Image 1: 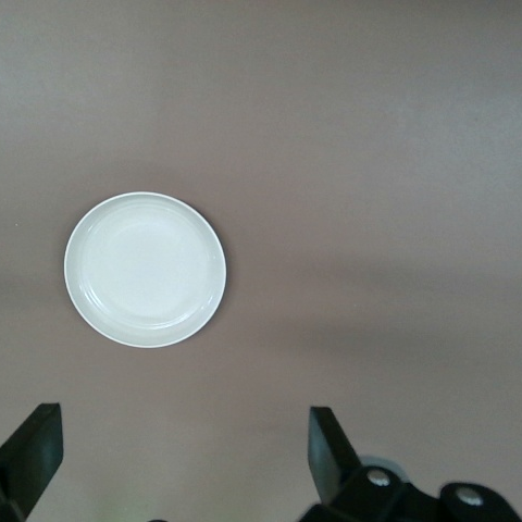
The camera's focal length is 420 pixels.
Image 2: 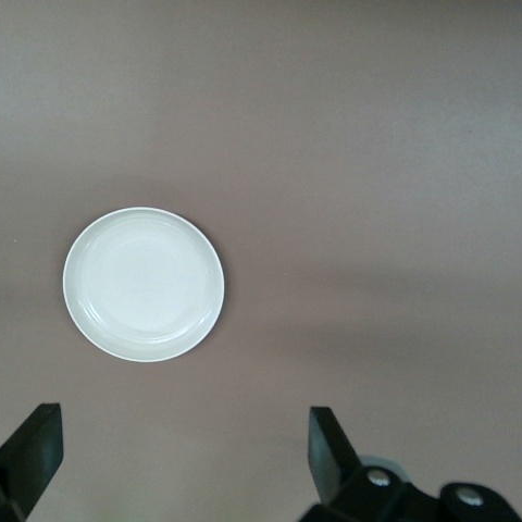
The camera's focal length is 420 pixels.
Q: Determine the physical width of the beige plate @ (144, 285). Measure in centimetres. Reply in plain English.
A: The breadth of the beige plate @ (144, 285) is about 20.0 centimeters.
